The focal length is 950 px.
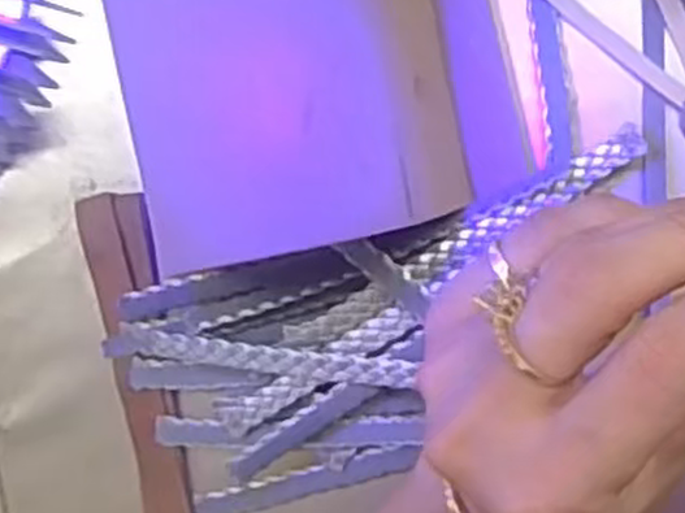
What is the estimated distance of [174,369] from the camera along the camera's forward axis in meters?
0.44

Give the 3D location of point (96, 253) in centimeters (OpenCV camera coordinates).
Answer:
(-10.6, -0.3, 45.0)

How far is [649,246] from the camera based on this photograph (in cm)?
17.8

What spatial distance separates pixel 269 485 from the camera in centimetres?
43.6

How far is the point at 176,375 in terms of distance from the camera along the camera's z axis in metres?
0.44

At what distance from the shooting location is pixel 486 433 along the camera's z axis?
0.623ft

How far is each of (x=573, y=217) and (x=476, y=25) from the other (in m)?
0.20

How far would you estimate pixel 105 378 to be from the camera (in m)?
0.46

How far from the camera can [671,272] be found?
0.584 ft

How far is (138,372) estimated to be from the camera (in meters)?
0.44

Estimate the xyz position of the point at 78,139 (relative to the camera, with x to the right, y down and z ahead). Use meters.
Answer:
(-0.116, -0.055, 0.452)

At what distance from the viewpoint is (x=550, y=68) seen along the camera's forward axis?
1.248 feet

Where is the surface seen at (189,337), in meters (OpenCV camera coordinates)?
(-0.061, 0.033, 0.416)
